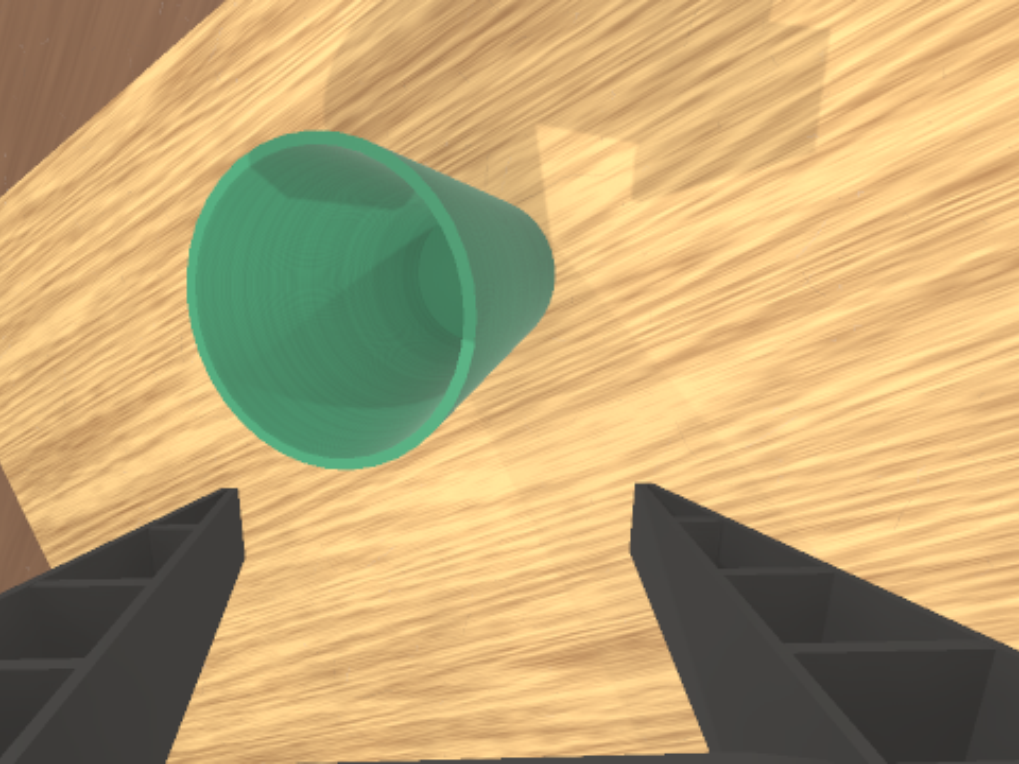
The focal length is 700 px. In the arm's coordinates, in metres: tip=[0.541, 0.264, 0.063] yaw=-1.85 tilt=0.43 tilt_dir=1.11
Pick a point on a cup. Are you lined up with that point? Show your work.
Cup: pixel (355, 296)
Where the gripper would land: (598, 368)
Error right in the image ≈ -0.076 m
Error up in the image ≈ 0.028 m
Image right, in the arm's axes = (cos(yaw), sin(yaw)) = (cos(-1.85), sin(-1.85)) = (-0.276, -0.961)
Image up, in the arm's axes = (-sin(yaw), cos(yaw)) = (0.961, -0.276)
Move = error right × image right + error up × image up = -0.076 × (-0.276, -0.961) + 0.028 × (0.961, -0.276) = (0.048, 0.065) m
Target = tip + move = (0.541, 0.264) + (0.048, 0.065) = (0.589, 0.329) m
Length of the move = √(0.048² + 0.065²) = 0.081 m
Lined up (within 0.02 m)? 0.081 ≥ 0.02, so no
